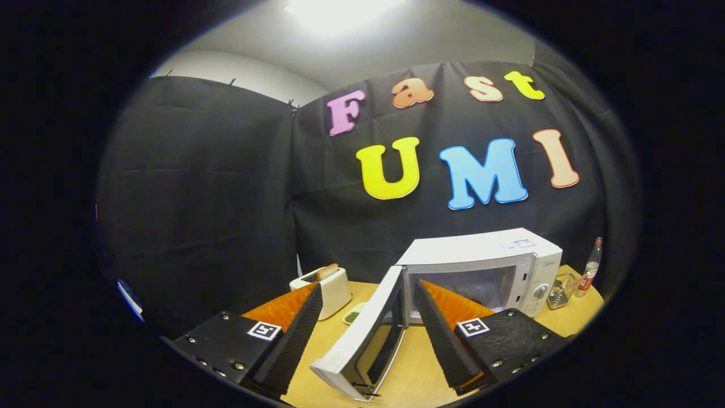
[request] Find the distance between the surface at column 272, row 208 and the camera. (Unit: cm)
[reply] 90.3 cm from the camera.
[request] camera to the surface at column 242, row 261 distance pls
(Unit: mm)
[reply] 701 mm or so.
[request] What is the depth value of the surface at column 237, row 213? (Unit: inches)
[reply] Estimated at 28.5 in.
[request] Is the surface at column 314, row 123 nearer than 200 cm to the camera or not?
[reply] Yes.
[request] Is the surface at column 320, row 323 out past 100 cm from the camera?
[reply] No.
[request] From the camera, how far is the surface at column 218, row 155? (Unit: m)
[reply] The depth is 0.631 m.
